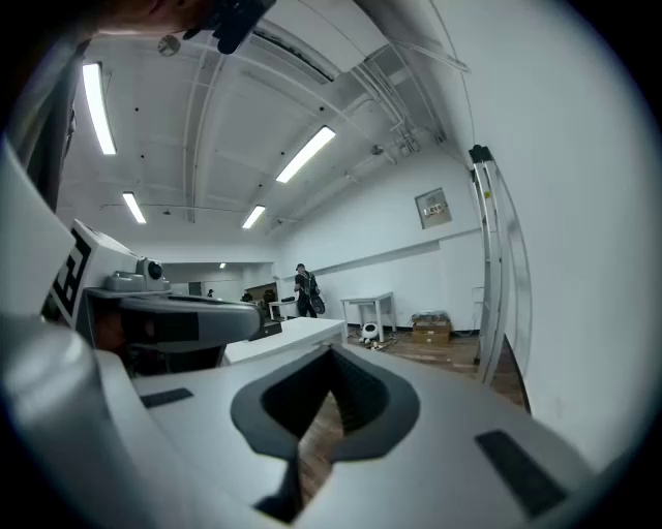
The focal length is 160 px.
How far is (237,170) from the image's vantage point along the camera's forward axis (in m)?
2.535

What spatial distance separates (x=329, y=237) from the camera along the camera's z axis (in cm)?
369.8

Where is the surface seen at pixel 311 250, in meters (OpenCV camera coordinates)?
(-0.570, -0.464, 4.181)

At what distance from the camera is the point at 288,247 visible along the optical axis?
16.557 ft

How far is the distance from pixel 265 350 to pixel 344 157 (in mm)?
3164

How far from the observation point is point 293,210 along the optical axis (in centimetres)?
399.4

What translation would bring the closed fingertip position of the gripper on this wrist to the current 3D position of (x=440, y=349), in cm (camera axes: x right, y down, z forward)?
(139.9, 101.5, 155.2)

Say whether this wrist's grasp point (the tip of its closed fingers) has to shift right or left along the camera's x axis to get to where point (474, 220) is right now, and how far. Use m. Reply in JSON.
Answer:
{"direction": "right", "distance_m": 1.969}

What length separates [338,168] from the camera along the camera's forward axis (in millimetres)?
2813

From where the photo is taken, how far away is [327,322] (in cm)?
119.0

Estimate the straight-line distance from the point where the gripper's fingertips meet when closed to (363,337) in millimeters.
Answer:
2646

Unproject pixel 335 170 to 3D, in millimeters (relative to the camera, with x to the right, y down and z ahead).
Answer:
(55, -1969, 2875)

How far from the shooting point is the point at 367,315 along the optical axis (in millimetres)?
3128

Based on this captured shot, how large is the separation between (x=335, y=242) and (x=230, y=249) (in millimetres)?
3412

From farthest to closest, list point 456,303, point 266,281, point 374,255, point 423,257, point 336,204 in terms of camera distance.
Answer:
1. point 266,281
2. point 336,204
3. point 374,255
4. point 423,257
5. point 456,303

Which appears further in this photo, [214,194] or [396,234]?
[214,194]

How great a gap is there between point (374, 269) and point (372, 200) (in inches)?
52.18

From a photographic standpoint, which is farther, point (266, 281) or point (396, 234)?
point (266, 281)

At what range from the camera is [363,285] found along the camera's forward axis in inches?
125.20

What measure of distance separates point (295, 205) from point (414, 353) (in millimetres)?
4077

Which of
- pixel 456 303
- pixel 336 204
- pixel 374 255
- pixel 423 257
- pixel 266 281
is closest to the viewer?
pixel 456 303

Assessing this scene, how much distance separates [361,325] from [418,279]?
1541 mm

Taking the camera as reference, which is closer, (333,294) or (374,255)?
(374,255)

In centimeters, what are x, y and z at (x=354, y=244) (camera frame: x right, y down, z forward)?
(44.4, -48.6, 320.6)

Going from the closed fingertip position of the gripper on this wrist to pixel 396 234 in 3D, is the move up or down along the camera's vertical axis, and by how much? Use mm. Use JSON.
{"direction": "up", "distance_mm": 636}

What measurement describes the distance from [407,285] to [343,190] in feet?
7.926

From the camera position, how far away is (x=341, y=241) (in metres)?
3.434
